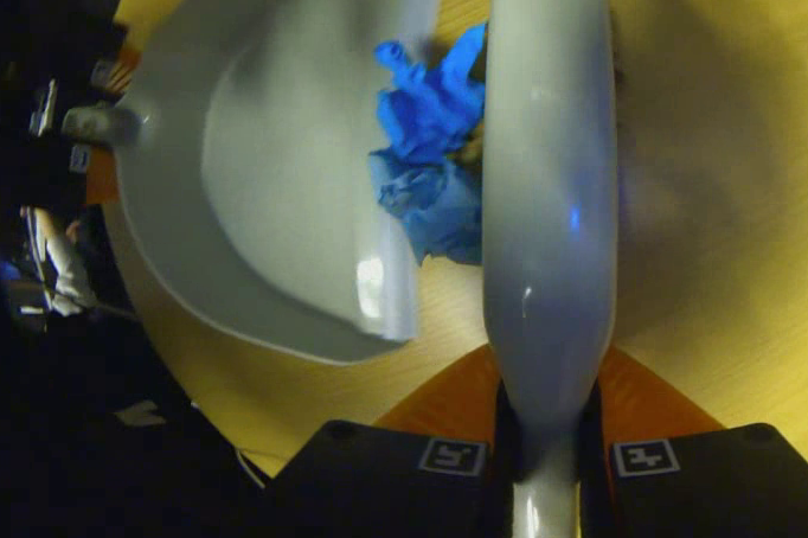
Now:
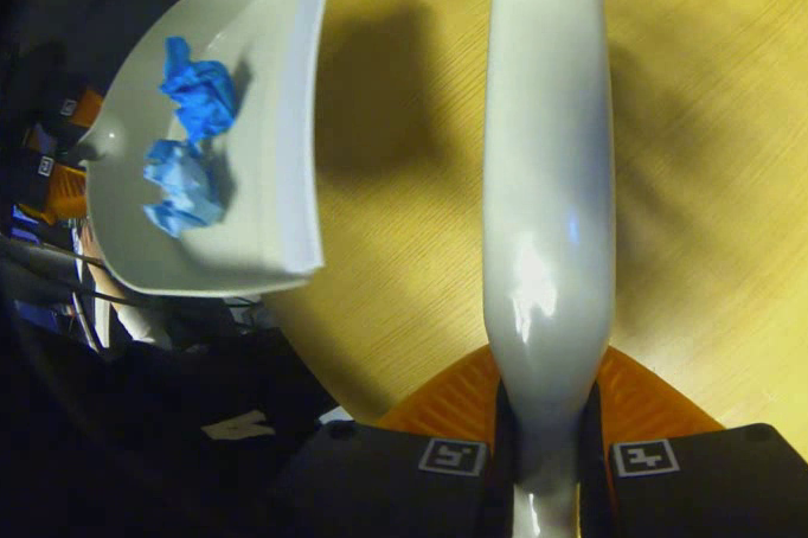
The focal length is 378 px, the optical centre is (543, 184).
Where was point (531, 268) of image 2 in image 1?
moved
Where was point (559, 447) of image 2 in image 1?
on the gripper
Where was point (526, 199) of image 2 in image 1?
moved
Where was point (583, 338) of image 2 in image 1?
moved
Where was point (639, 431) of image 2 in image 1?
on the gripper
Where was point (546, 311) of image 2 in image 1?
moved
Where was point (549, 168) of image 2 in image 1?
moved
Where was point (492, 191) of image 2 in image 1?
moved
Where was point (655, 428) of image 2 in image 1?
on the gripper
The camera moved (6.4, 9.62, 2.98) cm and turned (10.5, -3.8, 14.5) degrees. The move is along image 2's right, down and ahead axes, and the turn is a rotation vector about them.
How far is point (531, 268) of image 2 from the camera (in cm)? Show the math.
In image 1: it moved, so can't triangulate
Depth ≈ 8.5 cm
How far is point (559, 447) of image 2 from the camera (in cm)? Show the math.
In image 1: it moves with the camera, so can't triangulate
Depth ≈ 8.6 cm
